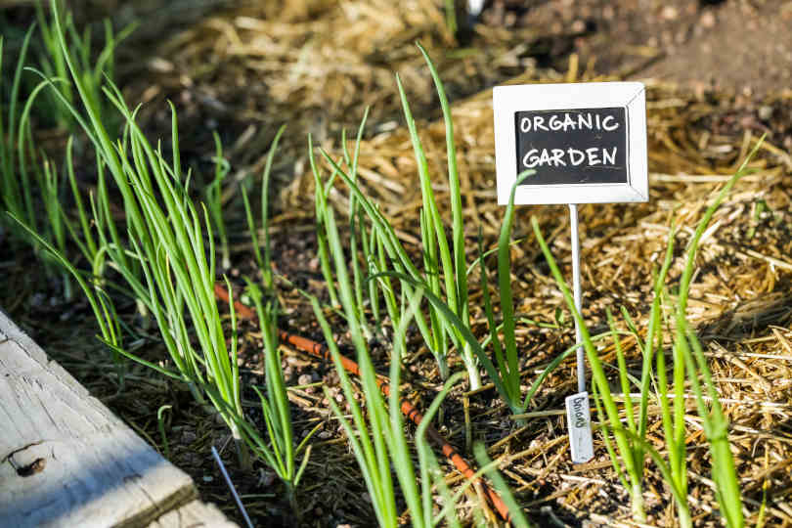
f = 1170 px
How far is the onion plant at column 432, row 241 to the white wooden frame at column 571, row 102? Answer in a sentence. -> The distance is about 13.0 cm.
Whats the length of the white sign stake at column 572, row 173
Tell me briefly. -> Best guess, 24.7 cm.
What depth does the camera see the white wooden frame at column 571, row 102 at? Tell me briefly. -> Roughly 76.8 cm.
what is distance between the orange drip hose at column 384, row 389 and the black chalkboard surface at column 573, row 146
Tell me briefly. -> About 21.9 cm apart.
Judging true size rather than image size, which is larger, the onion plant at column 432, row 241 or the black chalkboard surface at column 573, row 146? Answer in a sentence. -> That would be the onion plant.
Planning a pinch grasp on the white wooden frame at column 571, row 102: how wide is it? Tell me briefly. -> Approximately 9.9 cm.
